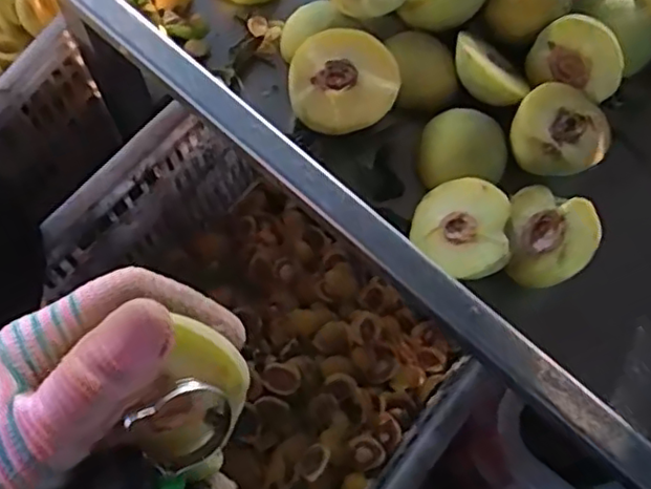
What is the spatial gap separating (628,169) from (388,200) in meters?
0.165

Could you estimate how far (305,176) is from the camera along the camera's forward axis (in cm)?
37.0

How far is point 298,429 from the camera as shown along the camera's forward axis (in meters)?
0.604

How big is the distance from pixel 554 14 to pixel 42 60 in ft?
1.487

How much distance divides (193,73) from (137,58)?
0.125ft

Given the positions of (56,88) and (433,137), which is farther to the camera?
(56,88)

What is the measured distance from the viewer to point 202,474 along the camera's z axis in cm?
23.1

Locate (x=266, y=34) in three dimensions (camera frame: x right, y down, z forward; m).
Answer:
(-0.041, -0.148, 0.464)

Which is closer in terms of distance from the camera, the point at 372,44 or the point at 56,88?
the point at 372,44

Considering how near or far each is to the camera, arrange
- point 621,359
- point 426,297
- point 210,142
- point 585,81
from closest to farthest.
point 426,297, point 621,359, point 585,81, point 210,142

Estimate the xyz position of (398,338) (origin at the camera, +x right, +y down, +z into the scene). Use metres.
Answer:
(0.074, 0.095, 0.664)

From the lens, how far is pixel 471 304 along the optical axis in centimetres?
34.7

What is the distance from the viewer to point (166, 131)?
22.60 inches

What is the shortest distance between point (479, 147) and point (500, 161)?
0.059 ft

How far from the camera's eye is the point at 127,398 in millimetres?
206

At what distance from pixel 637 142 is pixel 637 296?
0.115 metres

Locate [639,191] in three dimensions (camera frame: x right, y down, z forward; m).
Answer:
(0.210, -0.035, 0.439)

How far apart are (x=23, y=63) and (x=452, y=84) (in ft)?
1.312

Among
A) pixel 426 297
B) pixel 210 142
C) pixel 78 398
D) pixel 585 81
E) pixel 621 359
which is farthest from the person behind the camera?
pixel 210 142

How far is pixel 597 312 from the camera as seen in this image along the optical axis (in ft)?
1.323

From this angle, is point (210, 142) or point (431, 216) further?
point (210, 142)

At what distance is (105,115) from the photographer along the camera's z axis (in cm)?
72.8

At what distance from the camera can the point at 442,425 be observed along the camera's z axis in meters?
0.493
